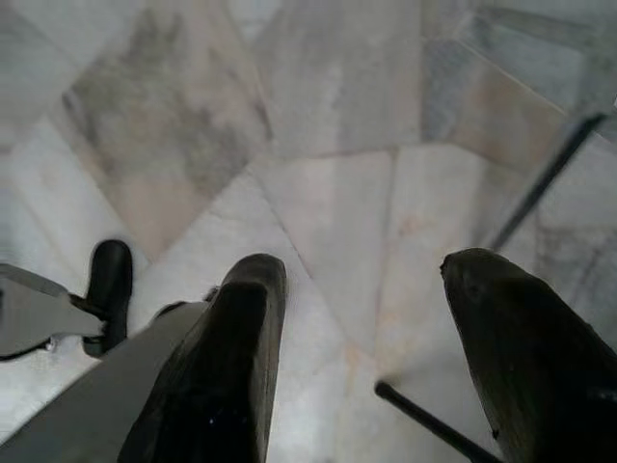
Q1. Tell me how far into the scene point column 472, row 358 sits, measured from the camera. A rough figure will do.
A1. 9 cm.

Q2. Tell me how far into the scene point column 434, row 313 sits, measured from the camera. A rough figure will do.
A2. 65 cm.

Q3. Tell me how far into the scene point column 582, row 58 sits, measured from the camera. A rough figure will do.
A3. 64 cm.

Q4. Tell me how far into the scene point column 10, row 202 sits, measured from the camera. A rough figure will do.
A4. 66 cm.

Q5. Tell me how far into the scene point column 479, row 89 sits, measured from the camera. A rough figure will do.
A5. 65 cm.

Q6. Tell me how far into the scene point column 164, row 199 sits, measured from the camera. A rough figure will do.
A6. 66 cm.

